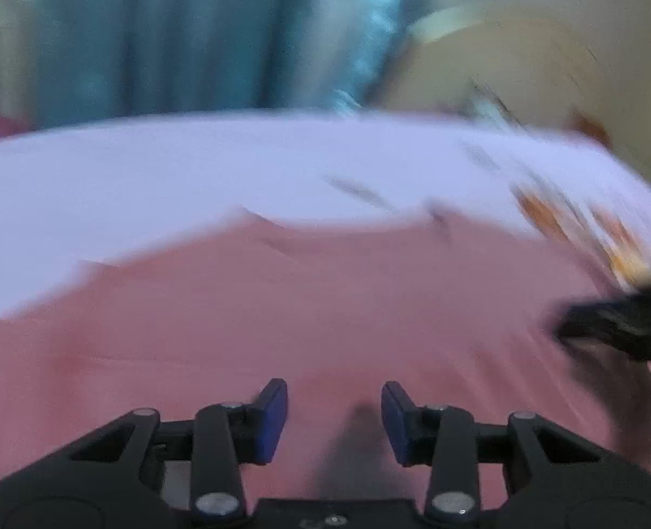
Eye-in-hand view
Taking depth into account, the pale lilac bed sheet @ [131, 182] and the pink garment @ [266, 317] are 18.5 centimeters apart.
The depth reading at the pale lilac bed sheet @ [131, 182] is 30.8 centimeters.
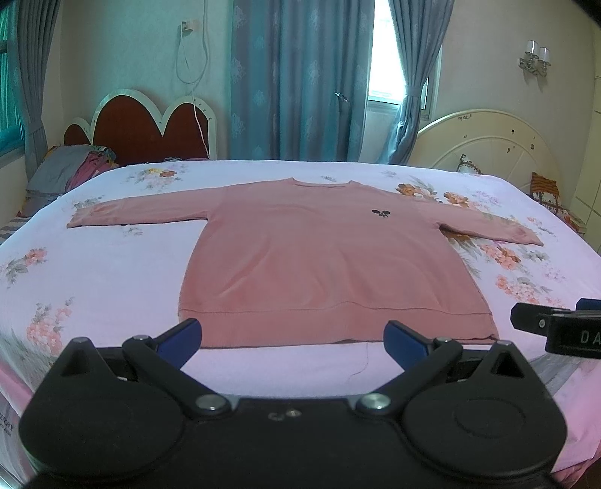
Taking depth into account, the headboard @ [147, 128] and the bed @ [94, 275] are 167.1 centimeters apart.
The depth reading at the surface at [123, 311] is 32.8 centimeters.
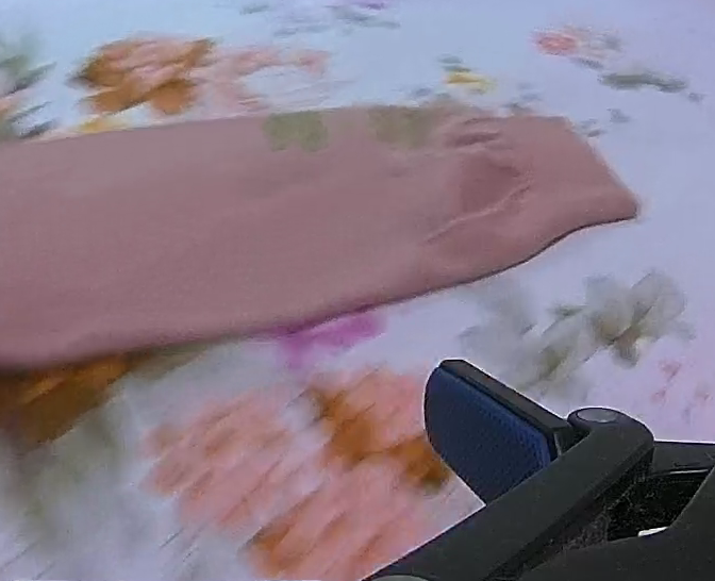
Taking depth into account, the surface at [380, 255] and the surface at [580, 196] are 12.3 centimeters apart.
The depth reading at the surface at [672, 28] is 59.3 centimeters.
